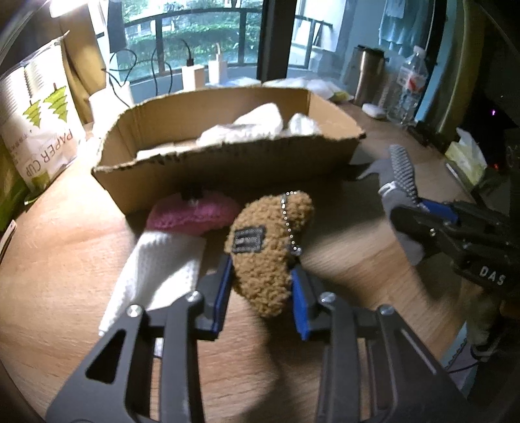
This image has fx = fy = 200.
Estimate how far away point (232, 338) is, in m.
0.12
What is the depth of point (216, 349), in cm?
11.0
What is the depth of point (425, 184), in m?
0.24
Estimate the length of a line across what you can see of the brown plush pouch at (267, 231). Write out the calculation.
Physical size ≈ 6.4 cm
Opposite edges: (247, 302), (278, 194)
Size in pixels = √((278 - 247)² + (302 - 194)²) = 112 px
